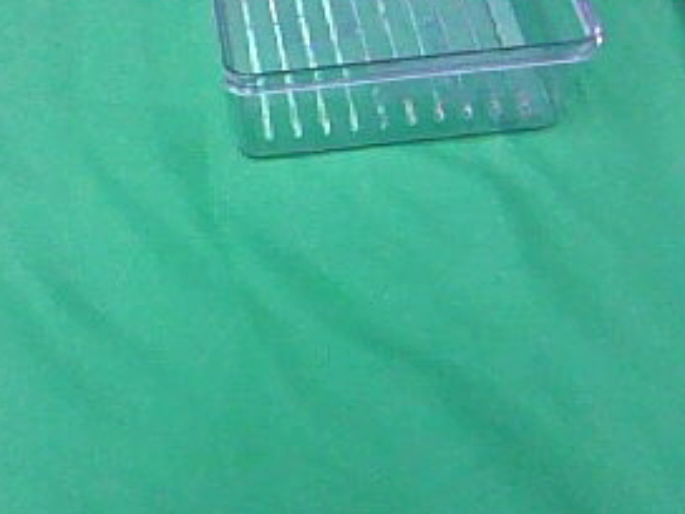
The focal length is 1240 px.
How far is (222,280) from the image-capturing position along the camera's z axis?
0.43 meters

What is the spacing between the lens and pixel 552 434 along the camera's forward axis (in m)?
0.40

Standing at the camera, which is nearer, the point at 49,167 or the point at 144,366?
the point at 144,366

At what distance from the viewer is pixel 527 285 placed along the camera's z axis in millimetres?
434

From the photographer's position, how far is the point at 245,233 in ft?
1.44

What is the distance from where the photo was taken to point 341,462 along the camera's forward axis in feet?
1.29

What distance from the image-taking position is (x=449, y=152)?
1.527ft

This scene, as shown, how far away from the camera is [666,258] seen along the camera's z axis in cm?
44.3

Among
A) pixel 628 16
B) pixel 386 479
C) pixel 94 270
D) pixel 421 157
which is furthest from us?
pixel 628 16

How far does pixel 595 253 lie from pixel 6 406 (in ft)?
0.68

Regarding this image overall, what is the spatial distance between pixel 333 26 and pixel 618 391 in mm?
184

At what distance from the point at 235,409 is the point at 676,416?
13.8 centimetres

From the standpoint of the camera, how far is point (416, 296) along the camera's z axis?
0.43m

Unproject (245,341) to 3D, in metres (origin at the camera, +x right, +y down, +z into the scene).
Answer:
(-0.032, 0.028, 0.415)

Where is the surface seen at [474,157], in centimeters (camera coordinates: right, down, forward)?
(4.9, -3.7, 46.5)

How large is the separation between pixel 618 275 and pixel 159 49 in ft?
0.64

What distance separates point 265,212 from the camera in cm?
44.5

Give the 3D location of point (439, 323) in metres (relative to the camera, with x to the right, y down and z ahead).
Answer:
(0.032, 0.022, 0.423)

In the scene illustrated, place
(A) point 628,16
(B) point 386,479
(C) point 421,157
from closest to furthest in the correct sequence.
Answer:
(B) point 386,479 → (C) point 421,157 → (A) point 628,16

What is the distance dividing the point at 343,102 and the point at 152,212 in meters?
0.08

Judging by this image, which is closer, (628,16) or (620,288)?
(620,288)

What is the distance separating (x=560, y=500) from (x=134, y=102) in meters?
0.21

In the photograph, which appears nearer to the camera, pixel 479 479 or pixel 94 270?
pixel 479 479
